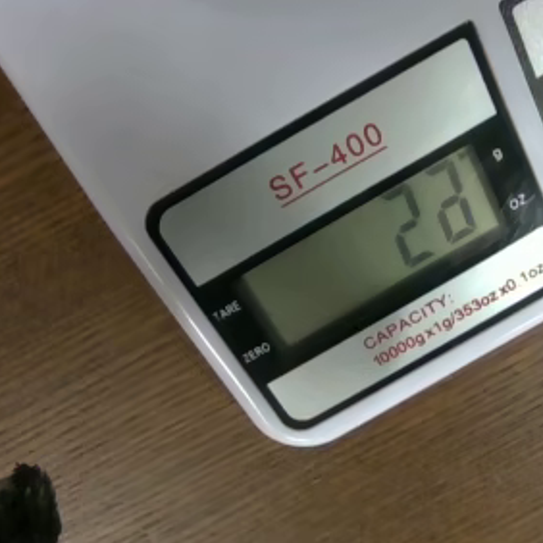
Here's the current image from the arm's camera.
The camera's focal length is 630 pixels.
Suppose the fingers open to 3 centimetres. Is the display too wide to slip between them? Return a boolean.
false
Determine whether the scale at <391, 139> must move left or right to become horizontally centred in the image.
left
